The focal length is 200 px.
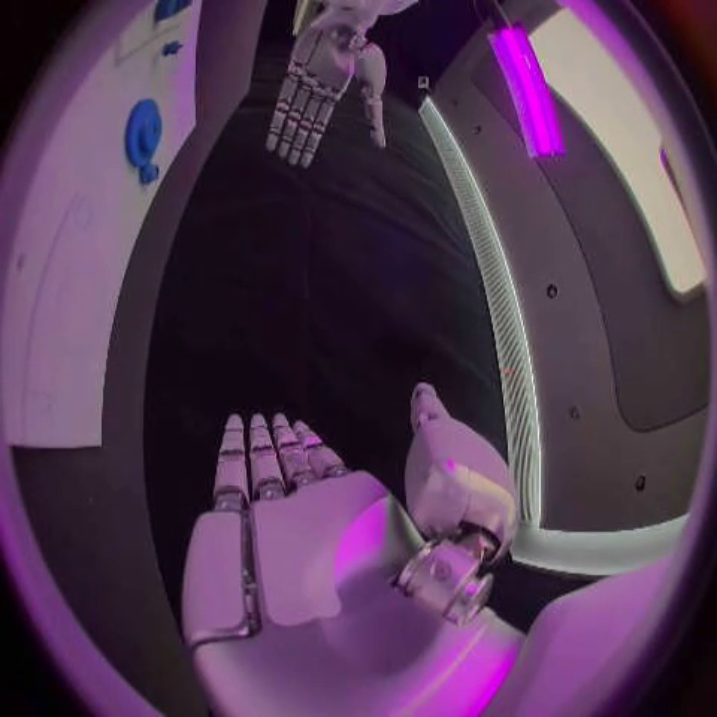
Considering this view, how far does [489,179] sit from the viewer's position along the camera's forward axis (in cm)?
141.7
